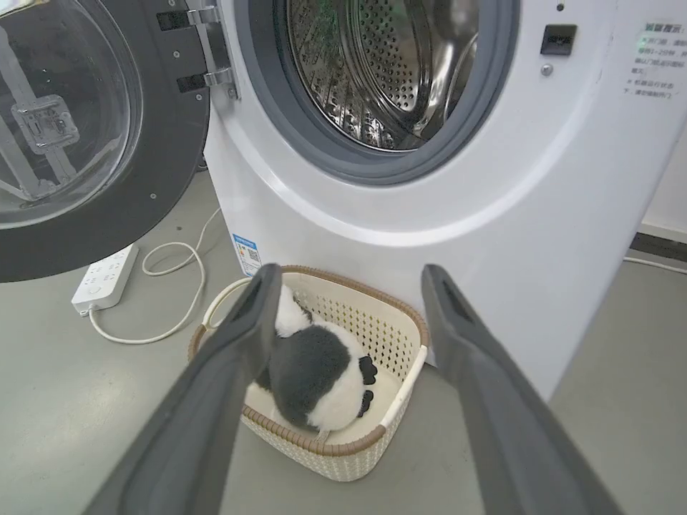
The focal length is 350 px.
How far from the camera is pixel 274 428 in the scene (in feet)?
1.252

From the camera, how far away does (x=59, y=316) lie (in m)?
0.774

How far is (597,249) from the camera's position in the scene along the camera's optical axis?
12.35 inches

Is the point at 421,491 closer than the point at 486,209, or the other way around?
the point at 486,209

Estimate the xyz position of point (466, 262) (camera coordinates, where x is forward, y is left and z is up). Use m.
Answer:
(0.406, -0.142, -0.005)

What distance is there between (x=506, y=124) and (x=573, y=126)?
57mm

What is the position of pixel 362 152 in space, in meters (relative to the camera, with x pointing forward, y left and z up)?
(0.468, -0.025, 0.141)

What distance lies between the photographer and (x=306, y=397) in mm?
455

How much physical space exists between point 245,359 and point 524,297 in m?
0.377

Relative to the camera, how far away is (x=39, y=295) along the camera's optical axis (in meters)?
0.840

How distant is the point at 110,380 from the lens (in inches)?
24.59

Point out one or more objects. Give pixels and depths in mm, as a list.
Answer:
- steel drum (387, 64): 707 mm
- door (157, 178): 483 mm
- white power strip (103, 275): 833 mm
- metal hinge (219, 76): 477 mm

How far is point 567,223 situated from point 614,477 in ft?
1.221

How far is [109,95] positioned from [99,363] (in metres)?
0.503

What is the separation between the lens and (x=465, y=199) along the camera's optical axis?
15.04 inches

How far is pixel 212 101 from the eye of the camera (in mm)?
520

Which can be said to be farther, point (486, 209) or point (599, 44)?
point (486, 209)

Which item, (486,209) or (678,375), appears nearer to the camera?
(486,209)
